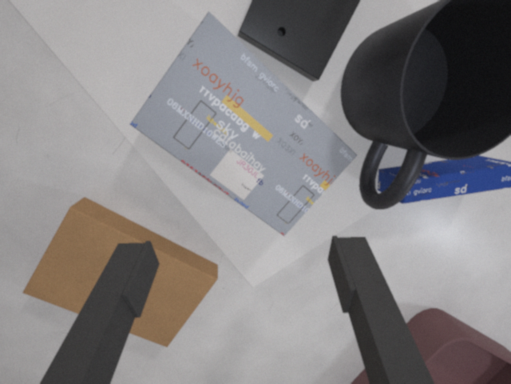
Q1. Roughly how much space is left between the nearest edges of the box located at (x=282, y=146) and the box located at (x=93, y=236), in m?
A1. About 0.057 m.

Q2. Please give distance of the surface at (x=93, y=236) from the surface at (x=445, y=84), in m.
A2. About 0.248 m.

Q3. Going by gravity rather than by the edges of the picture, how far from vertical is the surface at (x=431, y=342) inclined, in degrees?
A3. About 0 degrees.

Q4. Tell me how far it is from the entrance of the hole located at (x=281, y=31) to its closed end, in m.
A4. About 0.007 m.

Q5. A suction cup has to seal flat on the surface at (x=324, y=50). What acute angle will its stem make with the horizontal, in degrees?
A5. About 90 degrees.

